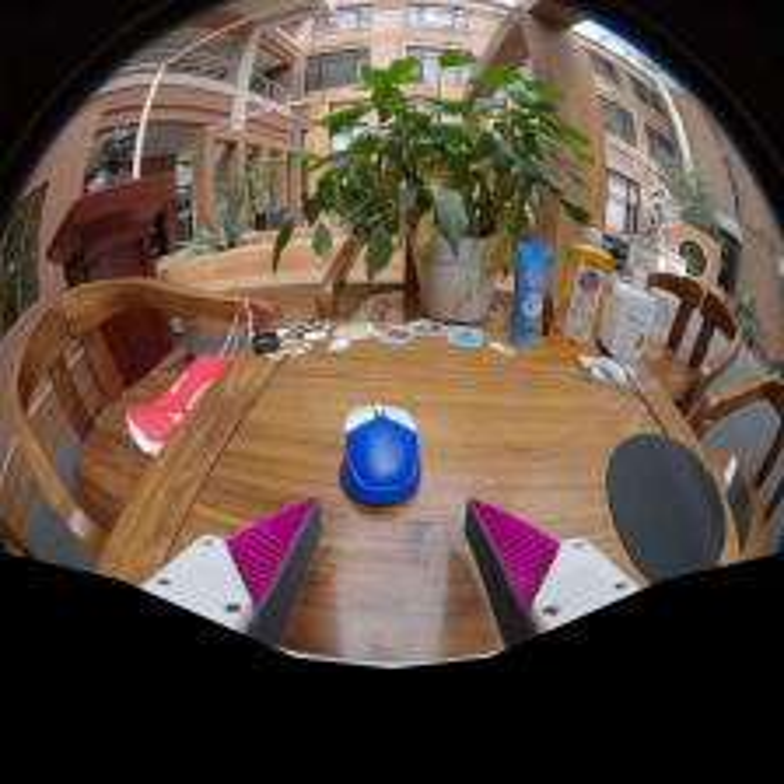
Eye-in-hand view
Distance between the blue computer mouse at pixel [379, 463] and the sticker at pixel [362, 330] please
0.295 m
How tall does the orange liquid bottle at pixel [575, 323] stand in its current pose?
0.184 m
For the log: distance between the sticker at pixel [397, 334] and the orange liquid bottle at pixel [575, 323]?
0.281 m
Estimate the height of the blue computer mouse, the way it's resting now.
0.040 m
